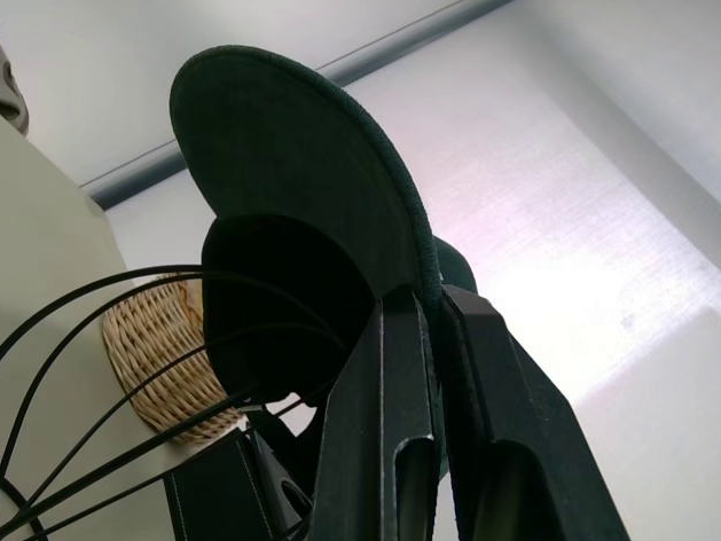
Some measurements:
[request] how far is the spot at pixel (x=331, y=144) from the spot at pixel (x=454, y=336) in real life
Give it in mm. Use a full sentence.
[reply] The spot at pixel (x=331, y=144) lies at a distance from the spot at pixel (x=454, y=336) of about 60 mm.
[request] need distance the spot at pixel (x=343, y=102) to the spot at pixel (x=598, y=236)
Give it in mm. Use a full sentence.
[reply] In the real scene, the spot at pixel (x=343, y=102) and the spot at pixel (x=598, y=236) are separated by 827 mm, point to point.
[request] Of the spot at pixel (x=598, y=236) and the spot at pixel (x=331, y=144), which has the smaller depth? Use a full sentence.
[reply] Between the spot at pixel (x=331, y=144) and the spot at pixel (x=598, y=236), the nearer to the camera turns out to be the spot at pixel (x=331, y=144).
